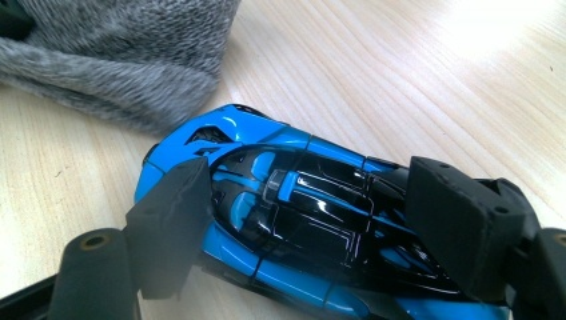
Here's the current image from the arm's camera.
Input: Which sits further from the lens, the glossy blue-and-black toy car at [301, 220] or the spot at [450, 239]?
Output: Of the spot at [450, 239] and the glossy blue-and-black toy car at [301, 220], the one sitting further away is the glossy blue-and-black toy car at [301, 220].
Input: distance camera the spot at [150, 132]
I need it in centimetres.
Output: The spot at [150, 132] lies at roughly 14.6 cm from the camera.
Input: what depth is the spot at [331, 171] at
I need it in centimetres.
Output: In this image, the depth of the spot at [331, 171] is roughly 11.2 cm.
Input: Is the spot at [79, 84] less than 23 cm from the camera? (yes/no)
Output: Yes
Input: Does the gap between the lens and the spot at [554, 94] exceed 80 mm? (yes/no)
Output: Yes
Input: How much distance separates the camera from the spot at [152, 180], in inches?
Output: The estimated depth of the spot at [152, 180] from the camera is 3.9 in.
